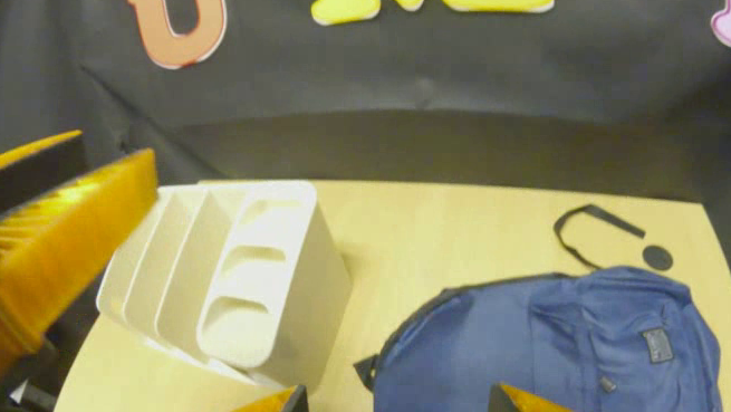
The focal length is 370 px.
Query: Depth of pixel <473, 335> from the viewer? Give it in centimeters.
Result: It's roughly 36.3 centimeters from the lens.
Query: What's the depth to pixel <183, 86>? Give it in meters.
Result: I'd say 0.666 meters.
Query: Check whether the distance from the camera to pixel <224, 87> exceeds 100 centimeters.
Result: Nope
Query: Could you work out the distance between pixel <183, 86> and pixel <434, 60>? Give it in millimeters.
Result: About 528 millimeters.
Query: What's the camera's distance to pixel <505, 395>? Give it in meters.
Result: 0.116 meters or so.
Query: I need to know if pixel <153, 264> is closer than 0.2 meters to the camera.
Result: Nope
